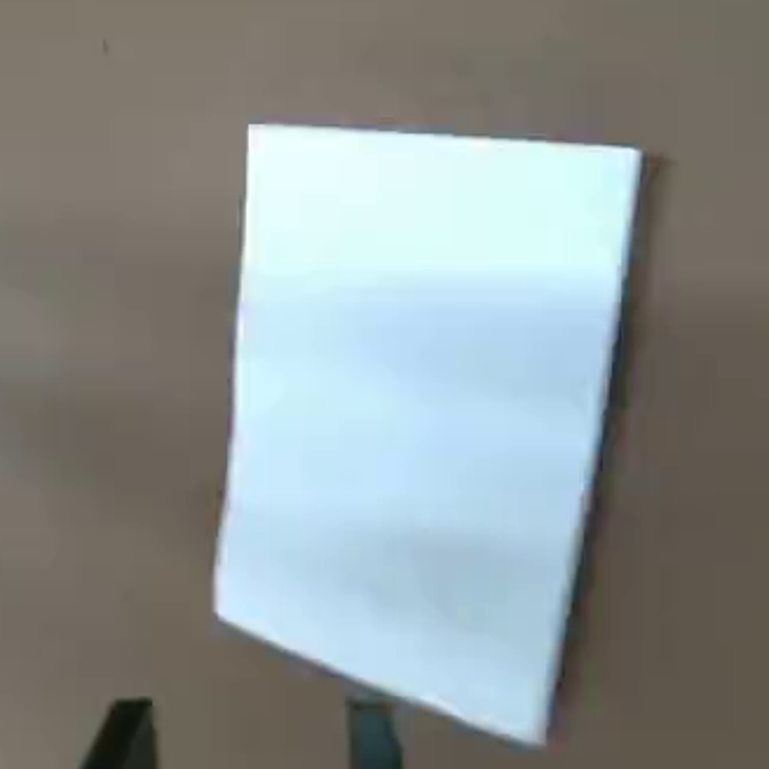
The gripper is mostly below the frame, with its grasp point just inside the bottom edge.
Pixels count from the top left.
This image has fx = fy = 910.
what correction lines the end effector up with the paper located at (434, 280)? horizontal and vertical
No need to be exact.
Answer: 6 centimetres right; 8 centimetres up
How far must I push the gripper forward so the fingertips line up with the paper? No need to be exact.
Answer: 20 centimetres
